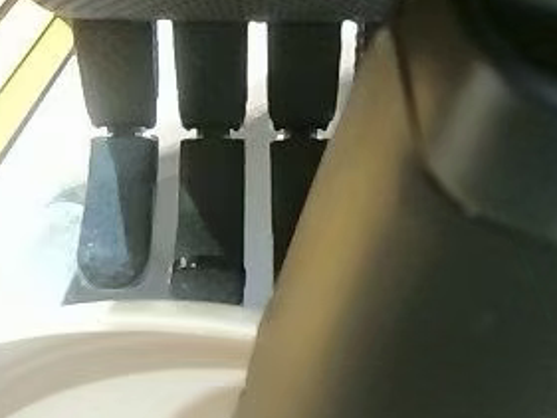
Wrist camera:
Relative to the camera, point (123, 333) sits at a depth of 4 in.
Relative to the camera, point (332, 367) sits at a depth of 3 in.
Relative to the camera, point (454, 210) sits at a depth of 2 in.
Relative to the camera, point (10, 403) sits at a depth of 5 in.
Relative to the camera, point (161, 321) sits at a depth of 4 in.
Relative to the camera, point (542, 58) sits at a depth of 2 in.
